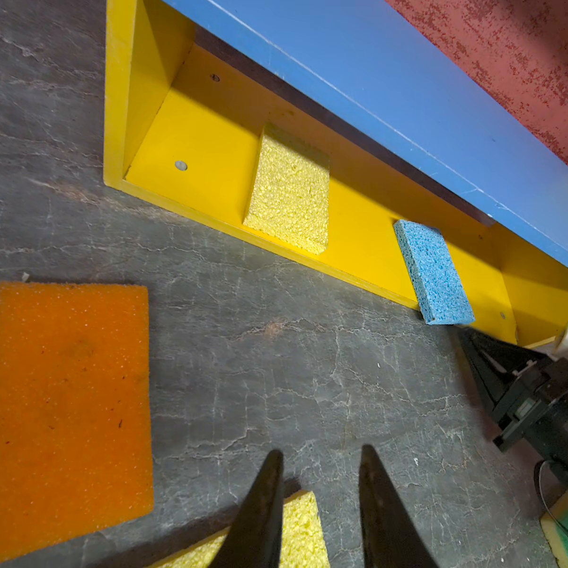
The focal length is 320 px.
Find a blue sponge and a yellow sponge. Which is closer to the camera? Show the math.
Blue sponge: pixel (443, 302), depth ≈ 35.2 cm
Yellow sponge: pixel (288, 202), depth ≈ 28.7 cm
Comparison: 28.7 < 35.2
Closer: yellow sponge
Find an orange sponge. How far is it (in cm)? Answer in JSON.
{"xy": [61, 454], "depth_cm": 14.7}
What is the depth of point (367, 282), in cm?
32.3
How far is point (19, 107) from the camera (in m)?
0.225
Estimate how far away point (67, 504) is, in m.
0.141
